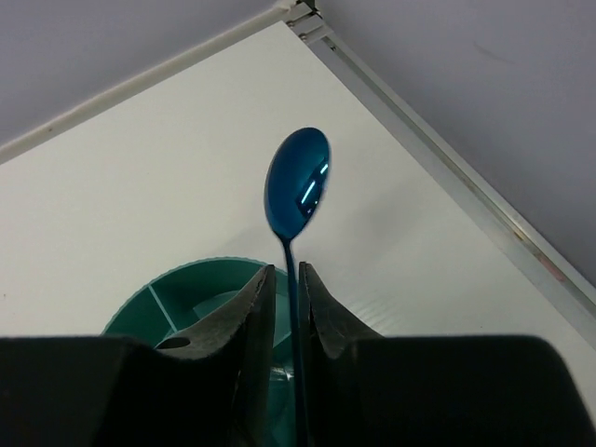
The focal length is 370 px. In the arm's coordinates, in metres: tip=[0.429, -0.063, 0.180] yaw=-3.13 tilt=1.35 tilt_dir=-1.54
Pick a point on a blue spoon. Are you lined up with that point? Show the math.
Blue spoon: at (299, 169)
Spot straight below the gripper: (315, 341)
Offset right in the picture ≈ 0.006 m, ignoring height (the point only appears left of the landing spot because of the viewpoint)
Offset up in the picture ≈ 0.049 m
Picture right, in the arm's axes = (cos(yaw), sin(yaw)) = (cos(-3.13), sin(-3.13)) = (-1.000, -0.012)
Picture up, in the arm's axes = (-sin(yaw), cos(yaw)) = (0.012, -1.000)
Move = offset right * picture right + offset up * picture up = 0.006 * (-1.000, -0.012) + 0.049 * (0.012, -1.000) = (-0.005, -0.049) m
Goal = tip + move = (0.429, -0.063) + (-0.005, -0.049) = (0.424, -0.112) m
Distance to move = sqrt((-0.005)^2 + (-0.049)^2) = 0.049 m
Lined up (within 0.02 m)? 0.049 >= 0.02, so no
